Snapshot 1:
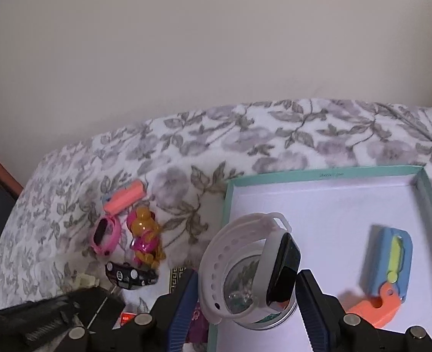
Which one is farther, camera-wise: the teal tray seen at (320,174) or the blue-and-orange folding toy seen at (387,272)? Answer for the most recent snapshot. the teal tray
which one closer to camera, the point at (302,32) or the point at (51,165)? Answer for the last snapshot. the point at (302,32)
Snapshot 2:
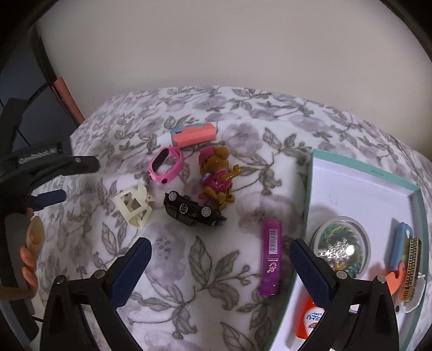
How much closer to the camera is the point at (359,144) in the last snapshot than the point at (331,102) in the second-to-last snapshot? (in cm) 13.8 cm
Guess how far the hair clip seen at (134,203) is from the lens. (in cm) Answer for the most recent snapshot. 19.3 cm
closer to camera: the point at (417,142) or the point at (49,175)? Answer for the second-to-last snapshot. the point at (417,142)
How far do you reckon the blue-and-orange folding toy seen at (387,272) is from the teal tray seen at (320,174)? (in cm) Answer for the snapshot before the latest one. 12.6 cm
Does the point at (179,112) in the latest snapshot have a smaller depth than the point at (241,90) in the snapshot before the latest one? yes
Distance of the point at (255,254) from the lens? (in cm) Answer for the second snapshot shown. 16.2 cm
